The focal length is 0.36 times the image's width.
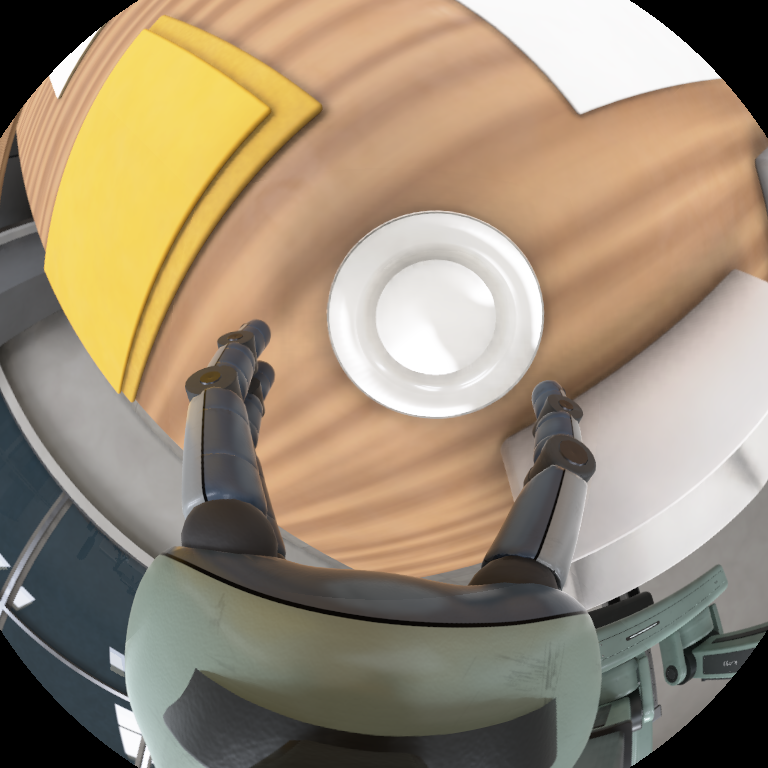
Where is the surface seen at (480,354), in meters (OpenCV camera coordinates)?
(0.058, -0.018, 0.157)

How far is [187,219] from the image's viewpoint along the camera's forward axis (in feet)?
0.405

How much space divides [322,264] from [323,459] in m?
0.157

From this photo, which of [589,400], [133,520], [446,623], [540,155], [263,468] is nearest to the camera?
[446,623]

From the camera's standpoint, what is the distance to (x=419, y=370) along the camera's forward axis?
167 millimetres

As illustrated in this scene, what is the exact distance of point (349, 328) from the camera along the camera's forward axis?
148mm

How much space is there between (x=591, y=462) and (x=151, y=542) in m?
2.158

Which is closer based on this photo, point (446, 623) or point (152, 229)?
point (446, 623)

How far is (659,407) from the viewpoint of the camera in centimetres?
10.4

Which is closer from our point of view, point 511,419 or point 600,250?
point 600,250

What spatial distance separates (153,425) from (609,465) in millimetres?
2298

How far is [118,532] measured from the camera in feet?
2.938

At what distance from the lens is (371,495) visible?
24.6cm

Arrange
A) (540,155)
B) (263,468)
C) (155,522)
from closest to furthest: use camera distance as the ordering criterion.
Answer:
1. (540,155)
2. (263,468)
3. (155,522)

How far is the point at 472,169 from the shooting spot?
10.8cm

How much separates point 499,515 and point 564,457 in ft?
0.726

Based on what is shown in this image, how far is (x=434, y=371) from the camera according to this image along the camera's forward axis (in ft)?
0.545

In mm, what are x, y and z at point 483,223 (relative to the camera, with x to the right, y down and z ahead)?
(47, -76, 109)

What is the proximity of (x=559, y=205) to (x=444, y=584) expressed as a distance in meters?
0.175

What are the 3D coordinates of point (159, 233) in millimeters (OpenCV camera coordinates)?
(-153, -102, 122)

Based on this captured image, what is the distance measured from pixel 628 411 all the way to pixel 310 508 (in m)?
0.301

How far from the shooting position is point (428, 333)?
0.154 metres
